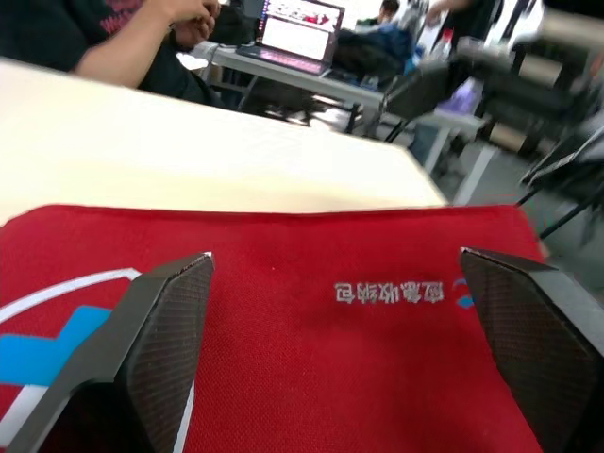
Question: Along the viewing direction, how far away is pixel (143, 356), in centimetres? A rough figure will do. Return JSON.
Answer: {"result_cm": 6}

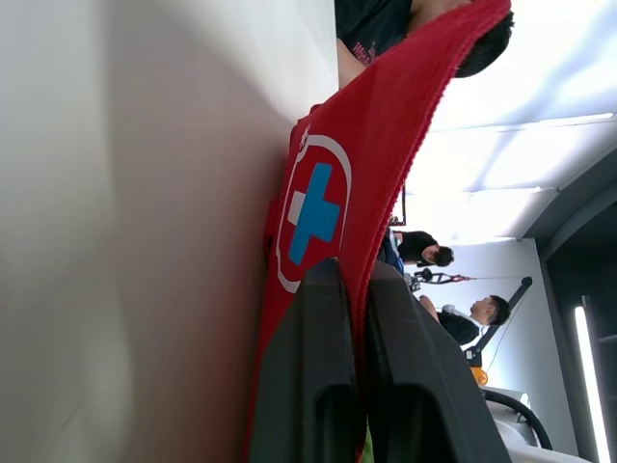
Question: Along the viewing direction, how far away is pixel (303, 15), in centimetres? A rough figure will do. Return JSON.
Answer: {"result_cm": 33}

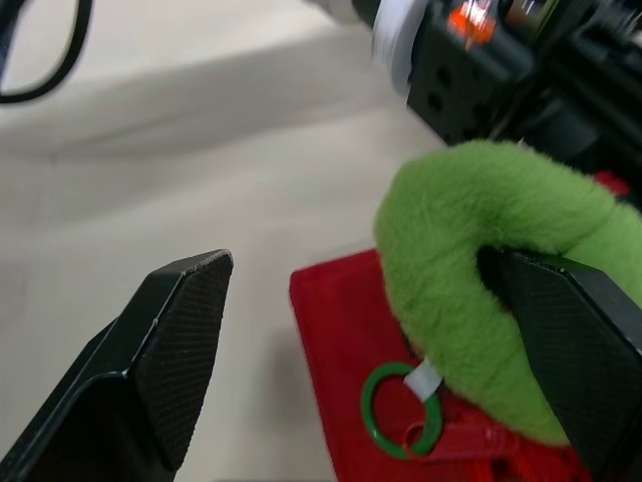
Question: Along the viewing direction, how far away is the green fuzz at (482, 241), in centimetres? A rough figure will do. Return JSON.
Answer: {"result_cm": 9}

